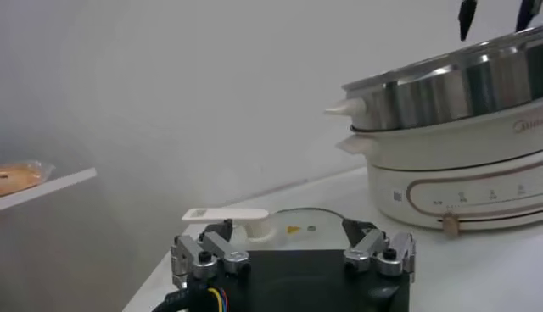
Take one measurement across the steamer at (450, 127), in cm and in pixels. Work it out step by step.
Actual size ≈ 21.0 cm
Opposite edges: (431, 58), (478, 229)
Size in the image = √((478 - 431)² + (229 - 58)²) = 177 px
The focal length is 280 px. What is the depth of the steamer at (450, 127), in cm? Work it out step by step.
Depth = focal length × actual size / size in the image = 280 × 21.0 / 177 = 33.2 cm
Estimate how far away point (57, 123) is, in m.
0.778
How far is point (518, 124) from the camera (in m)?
0.295
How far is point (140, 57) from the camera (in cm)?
72.7
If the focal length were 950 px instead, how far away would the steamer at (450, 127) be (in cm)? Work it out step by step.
Depth = focal length × actual size / size in the image = 950 × 21.0 / 177 = 112.7 cm
